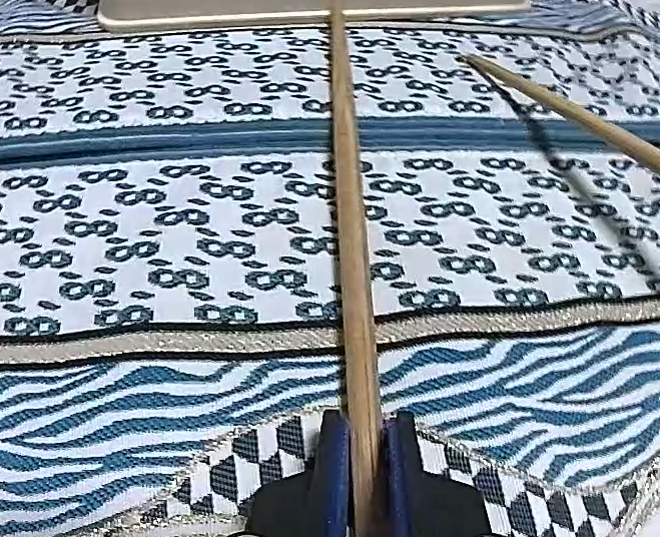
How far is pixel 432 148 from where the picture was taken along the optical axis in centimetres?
19.3

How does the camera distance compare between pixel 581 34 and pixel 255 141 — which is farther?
pixel 581 34

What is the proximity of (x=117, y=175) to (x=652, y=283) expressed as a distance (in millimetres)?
162

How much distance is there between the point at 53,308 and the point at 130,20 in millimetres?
133

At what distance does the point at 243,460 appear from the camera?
125mm

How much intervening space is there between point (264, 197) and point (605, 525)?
0.403 ft

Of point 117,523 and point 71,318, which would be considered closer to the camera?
point 117,523

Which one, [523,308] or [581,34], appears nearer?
[523,308]

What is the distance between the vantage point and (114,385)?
5.20 inches

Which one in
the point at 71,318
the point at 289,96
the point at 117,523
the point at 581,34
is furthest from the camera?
the point at 581,34

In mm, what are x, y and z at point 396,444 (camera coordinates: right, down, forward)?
(12, 33, 111)

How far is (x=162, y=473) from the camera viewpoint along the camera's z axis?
12.1 centimetres

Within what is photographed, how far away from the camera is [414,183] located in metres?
0.181

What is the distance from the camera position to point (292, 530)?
0.086 m

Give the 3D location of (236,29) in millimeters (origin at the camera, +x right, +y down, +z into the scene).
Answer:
(-37, -93, 227)

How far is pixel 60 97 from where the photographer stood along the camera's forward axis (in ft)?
0.624

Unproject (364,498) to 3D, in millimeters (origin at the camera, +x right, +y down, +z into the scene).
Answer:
(6, 46, 117)

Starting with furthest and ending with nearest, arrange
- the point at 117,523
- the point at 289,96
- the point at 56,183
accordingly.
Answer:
the point at 289,96, the point at 56,183, the point at 117,523

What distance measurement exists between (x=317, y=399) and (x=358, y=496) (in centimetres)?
2.6

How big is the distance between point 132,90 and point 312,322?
0.345ft

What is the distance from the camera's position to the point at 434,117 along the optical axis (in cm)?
19.7

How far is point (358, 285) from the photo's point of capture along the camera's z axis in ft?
0.490

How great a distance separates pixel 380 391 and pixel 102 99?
0.433 ft
